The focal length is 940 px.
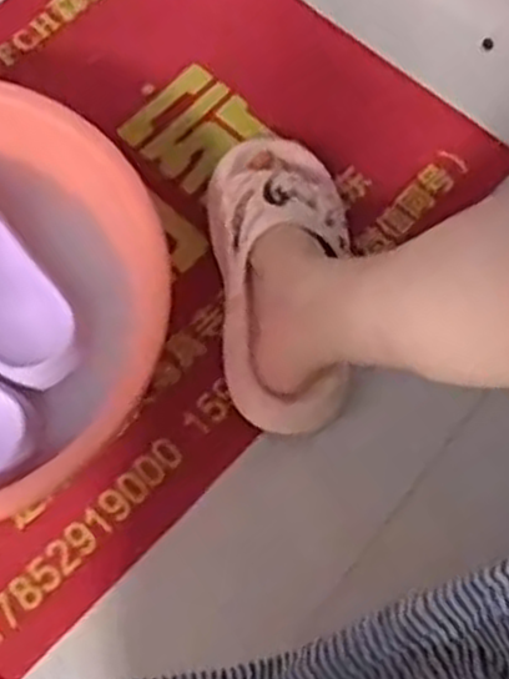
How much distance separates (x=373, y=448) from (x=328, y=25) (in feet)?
1.594

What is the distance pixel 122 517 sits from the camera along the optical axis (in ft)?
2.504

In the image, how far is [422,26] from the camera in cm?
101.7

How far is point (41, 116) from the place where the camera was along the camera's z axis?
0.741 metres

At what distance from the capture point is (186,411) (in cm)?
79.4

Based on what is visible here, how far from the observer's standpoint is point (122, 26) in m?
0.962

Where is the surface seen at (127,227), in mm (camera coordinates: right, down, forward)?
(-100, -88, 741)

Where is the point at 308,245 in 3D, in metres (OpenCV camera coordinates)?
(0.042, -0.075, 0.767)

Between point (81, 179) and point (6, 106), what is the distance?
0.082 metres

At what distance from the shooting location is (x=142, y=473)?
775mm

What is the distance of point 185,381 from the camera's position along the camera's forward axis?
808mm

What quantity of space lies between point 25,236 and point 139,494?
0.769 ft

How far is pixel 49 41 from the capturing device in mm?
936

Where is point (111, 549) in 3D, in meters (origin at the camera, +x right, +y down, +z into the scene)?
(-0.116, 0.171, 0.755)

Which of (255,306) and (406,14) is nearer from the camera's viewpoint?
(255,306)

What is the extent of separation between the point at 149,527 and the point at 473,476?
0.853 feet

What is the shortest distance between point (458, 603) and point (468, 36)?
70.5 centimetres

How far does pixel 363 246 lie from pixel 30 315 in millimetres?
325

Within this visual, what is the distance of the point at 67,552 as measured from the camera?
74.6 cm
